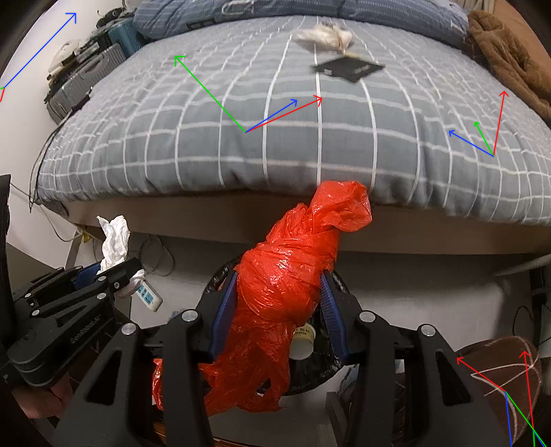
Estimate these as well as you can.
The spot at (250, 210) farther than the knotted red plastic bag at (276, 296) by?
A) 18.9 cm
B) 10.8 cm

A)

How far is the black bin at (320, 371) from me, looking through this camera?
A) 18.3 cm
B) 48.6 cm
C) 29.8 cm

C)

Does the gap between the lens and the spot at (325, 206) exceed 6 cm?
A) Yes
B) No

A)

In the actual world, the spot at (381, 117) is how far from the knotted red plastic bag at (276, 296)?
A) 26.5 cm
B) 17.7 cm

B)

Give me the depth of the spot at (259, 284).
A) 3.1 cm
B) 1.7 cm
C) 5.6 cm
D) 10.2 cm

D)

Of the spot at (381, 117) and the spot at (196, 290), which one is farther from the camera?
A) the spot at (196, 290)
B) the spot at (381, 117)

A)

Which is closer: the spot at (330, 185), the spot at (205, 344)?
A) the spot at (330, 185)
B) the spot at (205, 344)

B)

